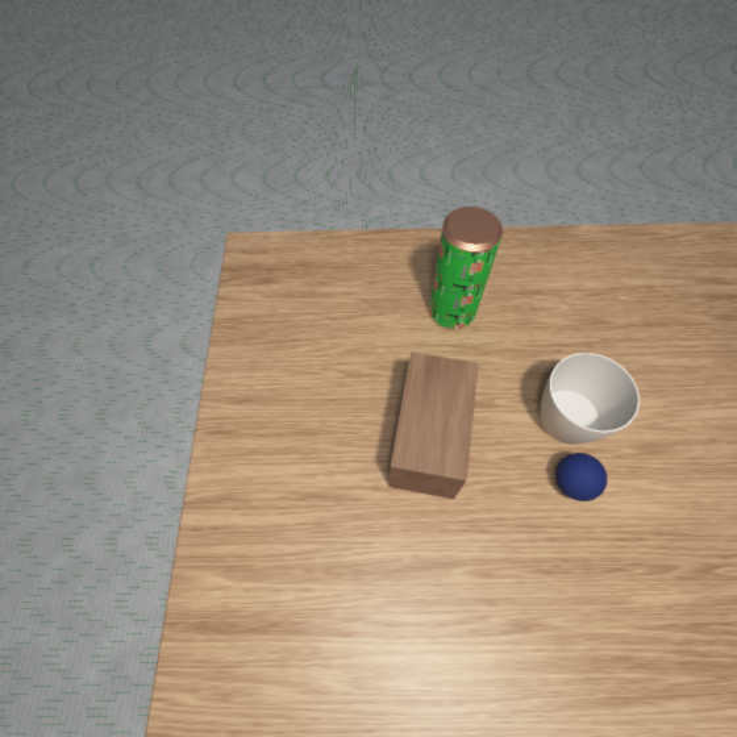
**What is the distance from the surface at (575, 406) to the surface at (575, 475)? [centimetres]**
8.8

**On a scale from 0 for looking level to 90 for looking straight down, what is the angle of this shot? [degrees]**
63

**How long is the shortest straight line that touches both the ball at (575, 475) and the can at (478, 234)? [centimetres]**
17.0

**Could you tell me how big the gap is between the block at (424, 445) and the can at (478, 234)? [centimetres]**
7.4

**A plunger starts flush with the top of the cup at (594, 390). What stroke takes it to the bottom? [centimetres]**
5.9

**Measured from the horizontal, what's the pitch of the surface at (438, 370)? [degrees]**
0

